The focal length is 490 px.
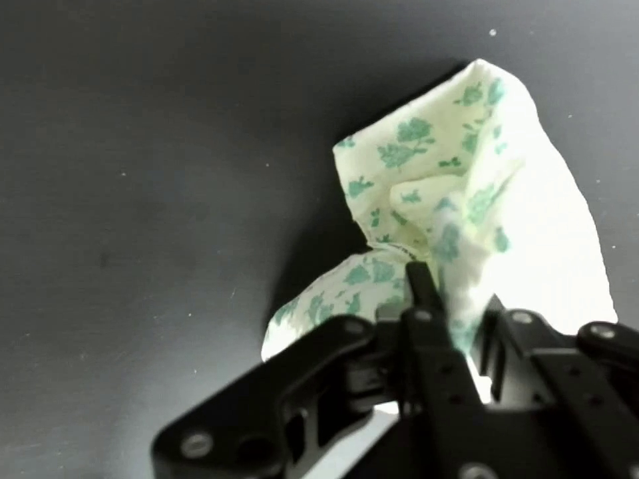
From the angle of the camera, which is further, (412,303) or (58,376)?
(58,376)

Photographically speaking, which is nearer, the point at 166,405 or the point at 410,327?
the point at 410,327

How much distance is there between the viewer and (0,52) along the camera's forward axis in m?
0.207

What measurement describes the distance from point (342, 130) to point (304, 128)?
0.017m

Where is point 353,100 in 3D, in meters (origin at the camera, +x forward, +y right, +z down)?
(0.214, 0.015, -0.061)

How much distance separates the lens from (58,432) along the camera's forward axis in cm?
34.7

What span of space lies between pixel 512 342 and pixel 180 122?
171 millimetres

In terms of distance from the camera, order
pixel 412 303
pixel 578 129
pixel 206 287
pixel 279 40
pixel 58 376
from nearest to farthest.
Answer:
pixel 412 303 < pixel 279 40 < pixel 578 129 < pixel 206 287 < pixel 58 376

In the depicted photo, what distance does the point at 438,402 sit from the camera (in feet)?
0.281

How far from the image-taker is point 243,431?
8.7 cm

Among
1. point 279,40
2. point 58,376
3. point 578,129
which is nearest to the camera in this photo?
point 279,40

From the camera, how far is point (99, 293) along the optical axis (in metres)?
0.277

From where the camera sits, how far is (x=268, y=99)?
215mm

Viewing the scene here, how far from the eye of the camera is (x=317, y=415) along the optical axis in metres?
0.109

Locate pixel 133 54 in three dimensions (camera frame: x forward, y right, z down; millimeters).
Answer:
(206, -75, -75)

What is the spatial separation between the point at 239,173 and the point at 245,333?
0.350 feet

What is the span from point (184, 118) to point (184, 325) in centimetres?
12.7

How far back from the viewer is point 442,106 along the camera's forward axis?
8.00 inches

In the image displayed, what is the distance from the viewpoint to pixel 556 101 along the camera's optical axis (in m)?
0.214

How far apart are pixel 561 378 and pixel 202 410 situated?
69mm

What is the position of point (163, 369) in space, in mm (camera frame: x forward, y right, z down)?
(313, -97, 81)

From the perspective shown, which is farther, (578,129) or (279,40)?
(578,129)
